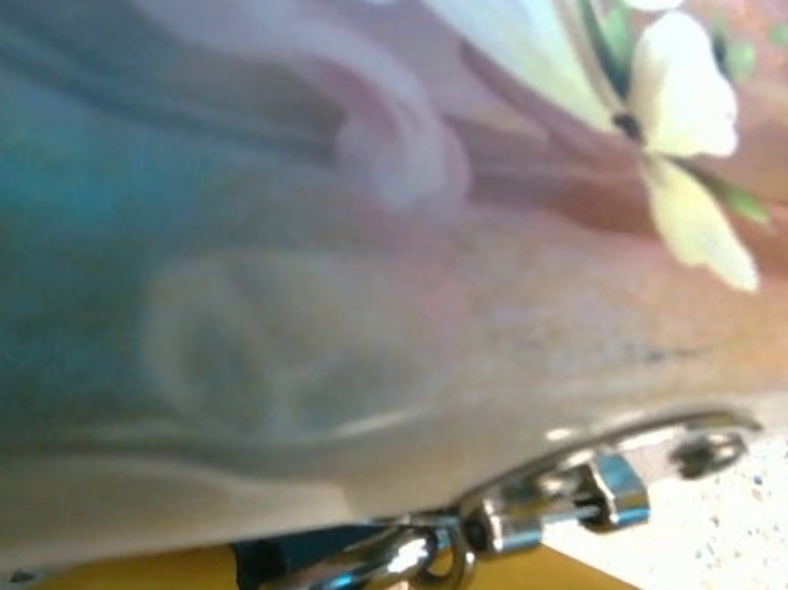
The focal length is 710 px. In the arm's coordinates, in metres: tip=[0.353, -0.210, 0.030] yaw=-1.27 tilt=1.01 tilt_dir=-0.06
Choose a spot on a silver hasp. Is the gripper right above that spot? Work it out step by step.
Silver hasp: at (612, 481)
Where the gripper would land: (329, 550)
Gap right in the image ≈ 0.005 m
Gap up in the image ≈ 0.003 m
Image right, in the arm's axes = (cos(yaw), sin(yaw)) = (cos(-1.27), sin(-1.27)) = (0.296, -0.955)
Image up, in the arm's axes = (-sin(yaw), cos(yaw)) = (0.955, 0.296)
Move = gap right * image right + gap up * image up = 0.005 * (0.296, -0.955) + 0.003 * (0.955, 0.296) = (0.004, -0.004) m
Target = tip + move = (0.353, -0.210) + (0.004, -0.004) = (0.357, -0.214) m
Length of the move = sqrt(0.004^2 + (-0.004)^2) = 0.006 m
Lined up (within 0.02 m)? 0.006 < 0.02, so yes
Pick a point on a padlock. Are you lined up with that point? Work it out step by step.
Padlock: at (301, 552)
Where the gripper would land: (329, 550)
Gap right in the image ≈ -0.013 m
Gap up in the image ≈ -0.002 m
Image right, in the arm's axes = (cos(yaw), sin(yaw)) = (cos(-1.27), sin(-1.27)) = (0.296, -0.955)
Image up, in the arm's axes = (-sin(yaw), cos(yaw)) = (0.955, 0.296)
Move = gap right * image right + gap up * image up = -0.013 * (0.296, -0.955) + (-0.002) * (0.955, 0.296) = (-0.006, 0.012) m
Target = tip + move = (0.353, -0.210) + (-0.006, 0.012) = (0.347, -0.198) m
Length of the move = sqrt((-0.006)^2 + 0.012^2) = 0.013 m
Lined up (within 0.02 m)? 0.013 < 0.02, so yes
